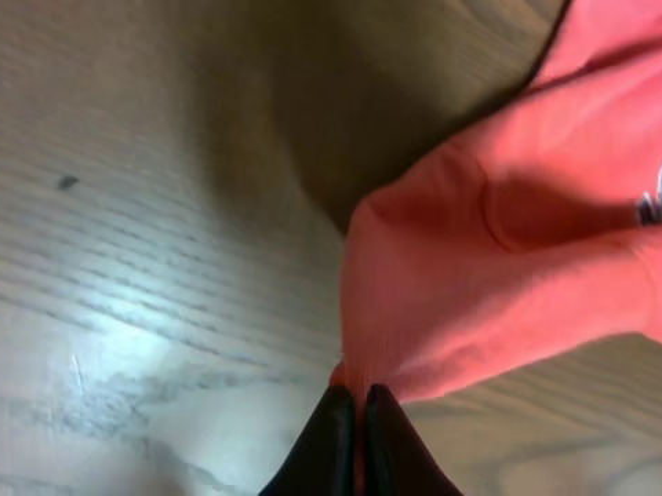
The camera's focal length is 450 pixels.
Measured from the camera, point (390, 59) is 19.3 cm away.
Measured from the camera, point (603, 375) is 26.5 cm away.
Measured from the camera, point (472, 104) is 20.6 cm away.
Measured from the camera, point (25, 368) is 18.3 cm away.
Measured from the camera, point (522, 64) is 20.8 cm away.
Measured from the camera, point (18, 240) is 17.3 cm away.
